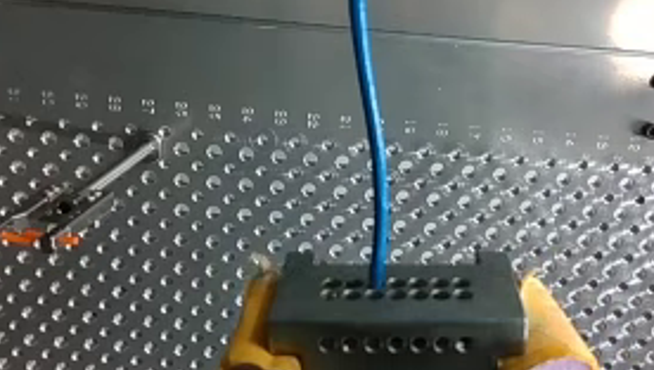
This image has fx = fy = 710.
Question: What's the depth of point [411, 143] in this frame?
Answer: Estimated at 44.0 centimetres.

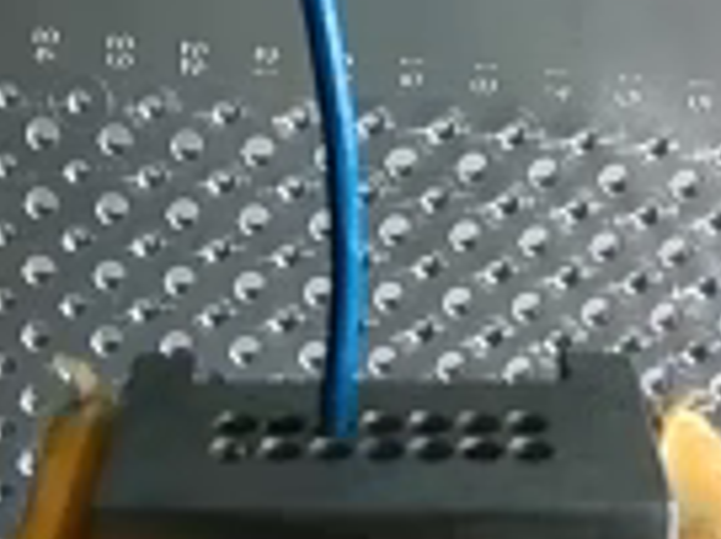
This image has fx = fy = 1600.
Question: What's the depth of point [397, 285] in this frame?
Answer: Estimated at 45.9 centimetres.

